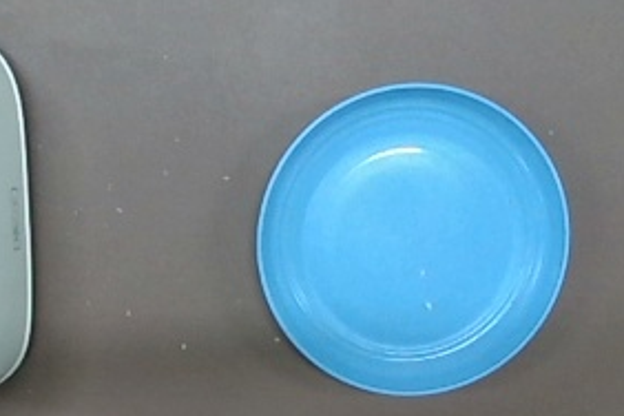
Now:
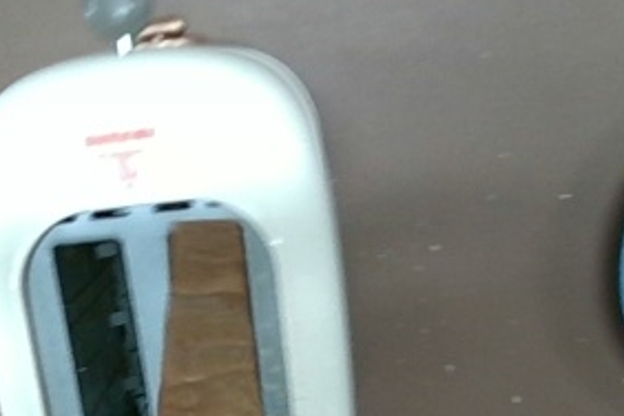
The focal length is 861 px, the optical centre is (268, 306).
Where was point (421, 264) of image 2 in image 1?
[108, 222]
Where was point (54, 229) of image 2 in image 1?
out of view
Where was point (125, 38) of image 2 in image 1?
out of view
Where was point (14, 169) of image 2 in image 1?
out of view
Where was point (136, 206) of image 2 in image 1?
out of view
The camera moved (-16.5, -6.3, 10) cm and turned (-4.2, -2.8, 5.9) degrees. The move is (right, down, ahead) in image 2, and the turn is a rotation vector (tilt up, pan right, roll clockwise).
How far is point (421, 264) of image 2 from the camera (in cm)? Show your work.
In image 1: (108, 222)
Lens distortion: small
With the camera's turn undone = (108, 222) rotated by (4.2, 2.8, -5.9) degrees = (139, 174)
Disparity in x = 139 − 421 = -282 px
Pixels from centre = 139 − 268 = -129 px
Depth = (focal length × move right − pixels from centre × move ahead) ÷ disparity = (861 × (-16.5) − (-129) × 10) ÷ (-282) = (-14206.5 − (-1290)) ÷ (-282) = -12916.5 ÷ (-282) = 45.8 cm
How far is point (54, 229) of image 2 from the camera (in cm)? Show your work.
In image 1: out of view, so can't triangulate
Estimated depth ≈ 29.1 cm
